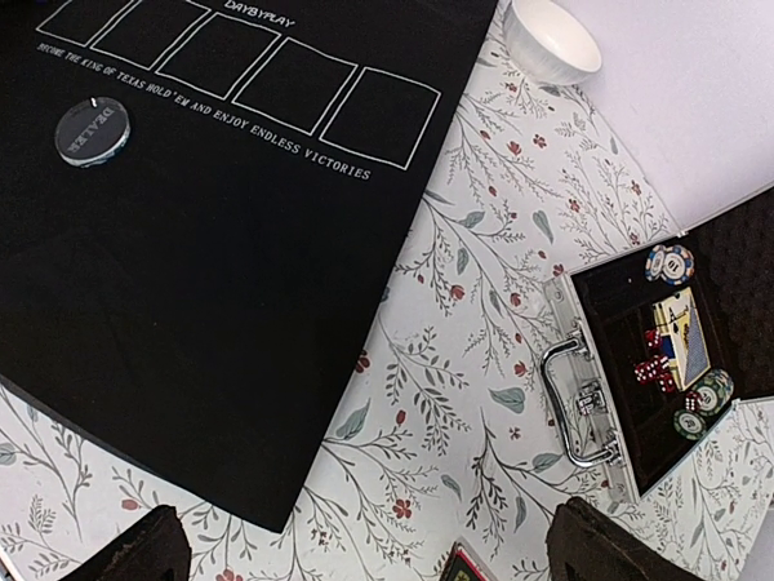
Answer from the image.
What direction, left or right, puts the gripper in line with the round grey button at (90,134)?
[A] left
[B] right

[A]

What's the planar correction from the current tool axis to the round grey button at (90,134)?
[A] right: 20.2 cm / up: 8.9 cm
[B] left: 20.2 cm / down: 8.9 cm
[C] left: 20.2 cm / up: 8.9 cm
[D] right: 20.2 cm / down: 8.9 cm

[C]

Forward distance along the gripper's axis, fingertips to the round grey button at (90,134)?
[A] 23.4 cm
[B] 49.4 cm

[A]

